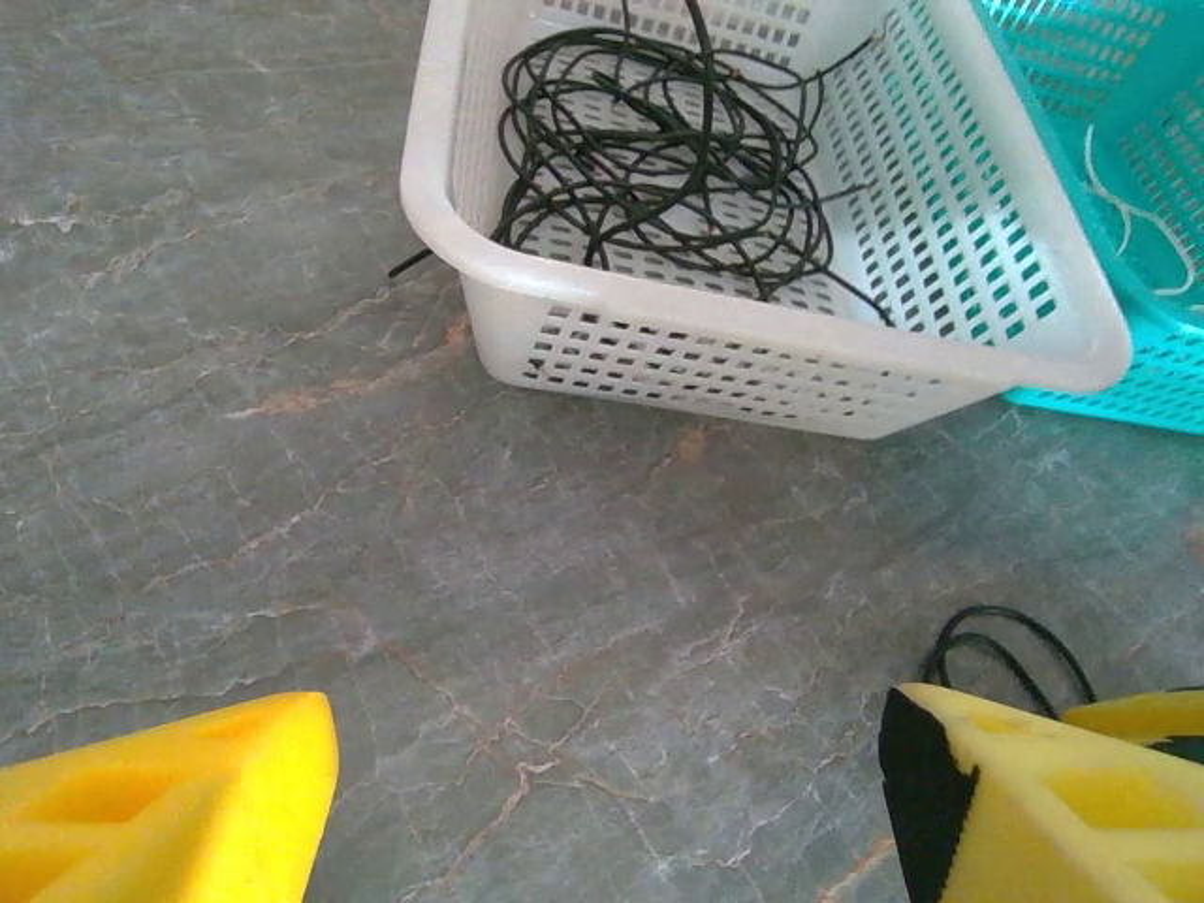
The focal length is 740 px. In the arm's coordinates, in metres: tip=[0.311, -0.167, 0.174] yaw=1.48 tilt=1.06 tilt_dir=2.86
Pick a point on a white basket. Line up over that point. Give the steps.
White basket: at (964, 234)
Going straight down, the gripper lands at: (445, 844)
Error right in the picture: about 0.200 m
Error up in the picture: about 0.247 m
Picture right, in the arm's axes = (cos(yaw), sin(yaw)) = (cos(1.48), sin(1.48)) = (0.091, 0.996)
Picture up, in the arm's axes = (-sin(yaw), cos(yaw)) = (-0.996, 0.091)
Move = error right * picture right + error up * picture up = 0.200 * (0.091, 0.996) + 0.247 * (-0.996, 0.091) = (-0.228, 0.222) m
Target = tip + move = (0.311, -0.167) + (-0.228, 0.222) = (0.083, 0.055) m
Length of the move = sqrt((-0.228)^2 + 0.222^2) = 0.318 m
Already lined up (within 0.02 m)? 0.318 >= 0.02, so no
